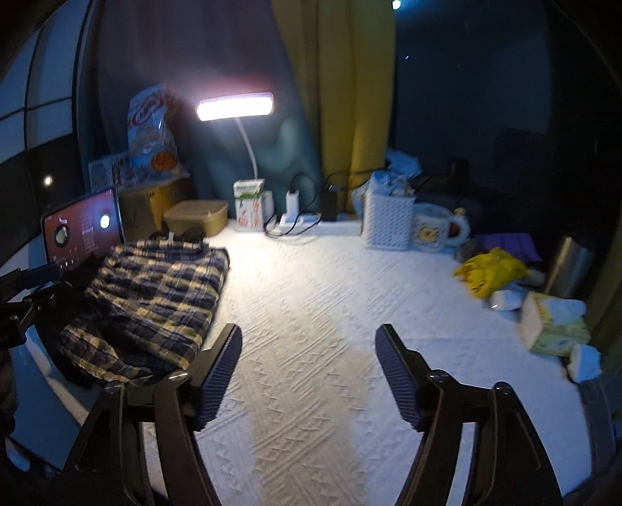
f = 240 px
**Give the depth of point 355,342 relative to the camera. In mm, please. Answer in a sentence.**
Looking through the camera, point 355,342 is about 284 mm away.

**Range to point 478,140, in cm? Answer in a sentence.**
From the viewpoint of this photo, point 478,140 is 44.2 cm away.

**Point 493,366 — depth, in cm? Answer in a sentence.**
The estimated depth of point 493,366 from the camera is 21.3 cm.

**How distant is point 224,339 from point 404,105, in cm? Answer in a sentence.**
The distance from point 404,105 to point 224,339 is 59.7 cm.

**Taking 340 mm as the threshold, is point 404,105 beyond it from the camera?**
Yes.

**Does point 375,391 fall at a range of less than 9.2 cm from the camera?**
No.

